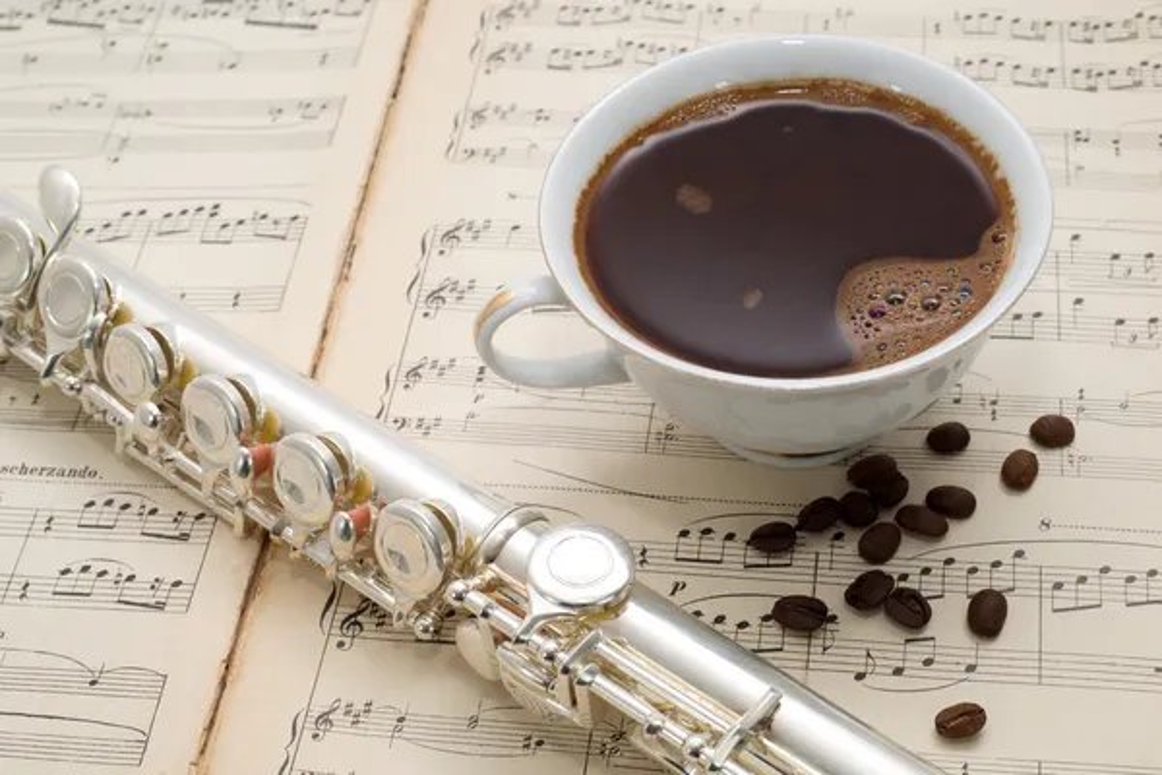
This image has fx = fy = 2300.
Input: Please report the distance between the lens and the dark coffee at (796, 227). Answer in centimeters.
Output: 42.8 centimeters.
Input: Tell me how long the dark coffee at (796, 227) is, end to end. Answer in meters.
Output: 0.081 meters.
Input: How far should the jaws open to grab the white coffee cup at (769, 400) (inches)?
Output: 4.2 inches.
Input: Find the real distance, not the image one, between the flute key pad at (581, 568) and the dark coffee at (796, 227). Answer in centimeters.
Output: 8.1 centimeters.
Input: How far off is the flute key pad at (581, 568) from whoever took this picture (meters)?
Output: 0.392 meters.
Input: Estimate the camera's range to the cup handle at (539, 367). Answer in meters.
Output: 0.426 meters.
